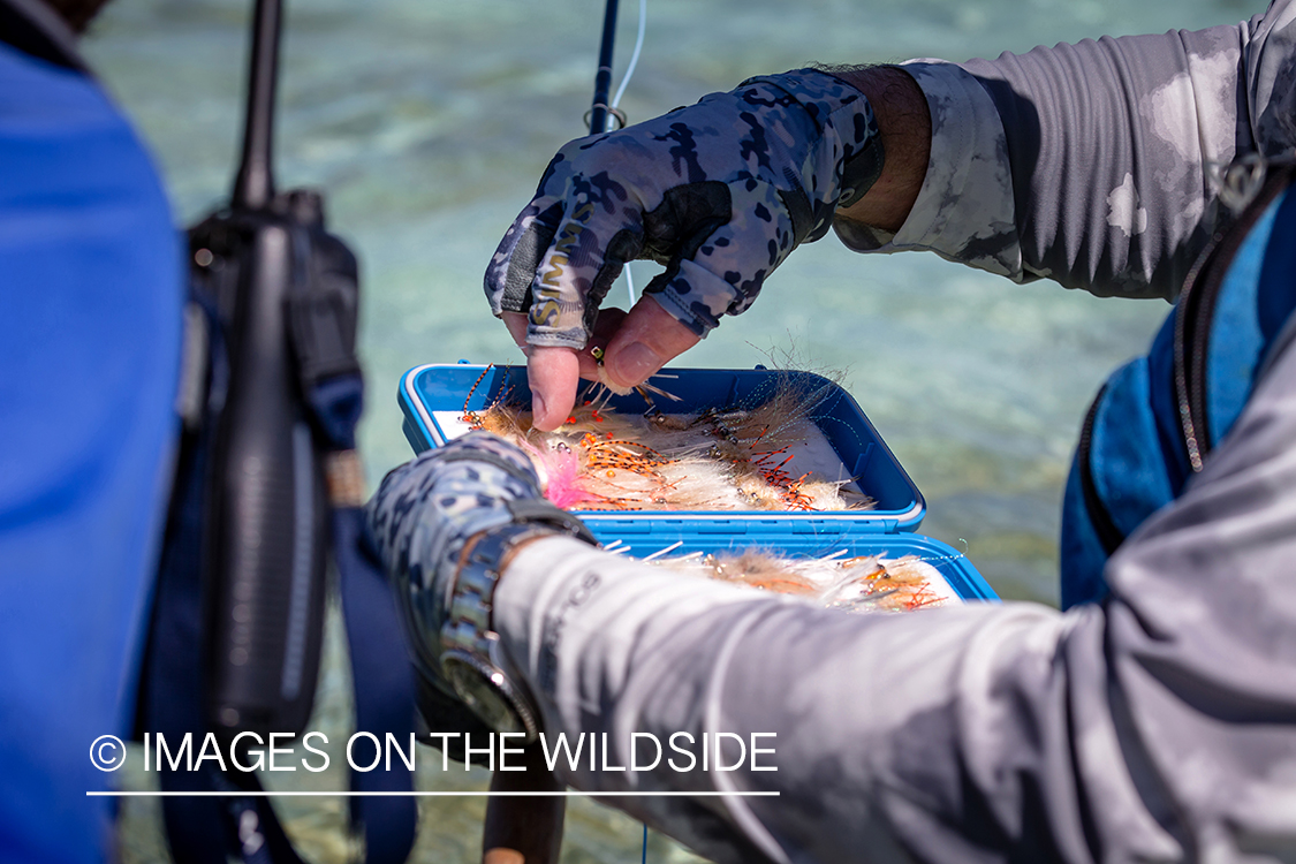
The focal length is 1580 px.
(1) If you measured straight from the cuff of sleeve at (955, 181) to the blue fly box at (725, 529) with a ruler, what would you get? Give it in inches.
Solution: 6.9 inches
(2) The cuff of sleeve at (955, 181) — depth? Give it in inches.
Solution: 23.4 inches
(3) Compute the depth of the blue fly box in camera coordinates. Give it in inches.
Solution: 20.4 inches
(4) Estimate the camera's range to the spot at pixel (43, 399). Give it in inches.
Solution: 12.3 inches
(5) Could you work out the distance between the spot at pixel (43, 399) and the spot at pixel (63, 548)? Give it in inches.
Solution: 1.2 inches
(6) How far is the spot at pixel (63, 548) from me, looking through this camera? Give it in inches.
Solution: 12.4 inches
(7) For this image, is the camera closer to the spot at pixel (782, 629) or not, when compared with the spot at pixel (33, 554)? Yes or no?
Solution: No
